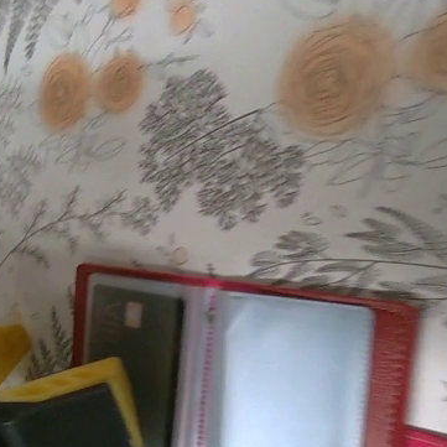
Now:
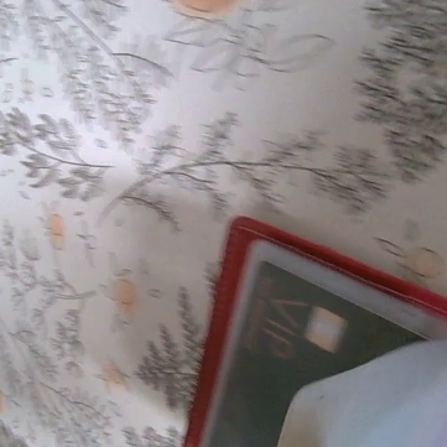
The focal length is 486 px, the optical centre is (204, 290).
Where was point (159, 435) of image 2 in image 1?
hidden
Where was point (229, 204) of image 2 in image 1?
[78, 243]
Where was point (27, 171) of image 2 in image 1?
out of view
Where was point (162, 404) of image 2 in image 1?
hidden
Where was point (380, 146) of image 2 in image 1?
[152, 195]
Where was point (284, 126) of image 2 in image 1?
[105, 191]
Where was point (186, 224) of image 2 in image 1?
[53, 262]
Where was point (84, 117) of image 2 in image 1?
out of view
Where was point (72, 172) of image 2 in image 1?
out of view
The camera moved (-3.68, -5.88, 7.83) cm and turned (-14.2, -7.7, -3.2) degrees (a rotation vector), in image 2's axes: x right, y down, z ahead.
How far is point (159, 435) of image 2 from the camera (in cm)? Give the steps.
In image 1: hidden, so can't triangulate
Estimated depth ≈ 21.3 cm
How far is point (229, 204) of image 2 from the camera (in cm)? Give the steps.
In image 1: (78, 243)
Lens distortion: small
Corrected for the turn = (78, 243) rotated by (14.2, 7.7, 3.2) degrees = (147, 113)
Parallax in y = 113 - 204 = -91 px
Pixels from centre = 113 - 290 = -177 px
Depth = (focal length · move down - pixels from centre · move ahead) / parallax = (486 · (-5.88) - (-177) · 7.83) / (-91) = (-2857.68 - (-1385.91)) / (-91) = -1471.77 / (-91) = 16.2 cm
